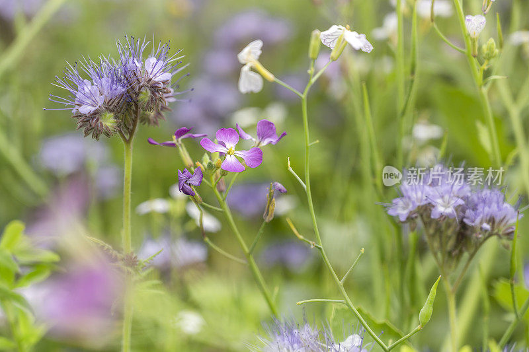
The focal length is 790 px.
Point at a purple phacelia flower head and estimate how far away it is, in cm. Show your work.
Position in the image: (93, 96)
Opposite edges: (81, 63), (110, 136)
Apparent size = √((110 - 81)² + (136 - 63)²) = 79 px
Real size ≈ 2.6 cm
Depth = focal length × real size / apparent size = 790 × 2.6 / 79 = 26.0 cm
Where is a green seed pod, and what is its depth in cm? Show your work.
Position in the image: (428, 305)
Opposite edges: (421, 325), (439, 276)
Apparent size = √((439 - 421)² + (325 - 276)²) = 52 px
Real size ≈ 1.7 cm
Depth = focal length × real size / apparent size = 790 × 1.7 / 52 = 25.8 cm
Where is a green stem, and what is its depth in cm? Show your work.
Position in the image: (247, 253)
Opposite edges: (211, 180), (276, 316)
Apparent size = √((276 - 211)² + (316 - 180)²) = 151 px
Real size ≈ 5.7 cm
Depth = focal length × real size / apparent size = 790 × 5.7 / 151 = 29.8 cm
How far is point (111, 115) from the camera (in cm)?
26.2
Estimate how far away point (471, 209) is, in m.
0.290
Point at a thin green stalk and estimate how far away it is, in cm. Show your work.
Position in the image: (313, 214)
Opposite edges: (305, 87), (383, 349)
Apparent size = √((383 - 305)² + (349 - 87)²) = 273 px
Real size ≈ 9.1 cm
Depth = focal length × real size / apparent size = 790 × 9.1 / 273 = 26.3 cm
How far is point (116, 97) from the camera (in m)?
0.265
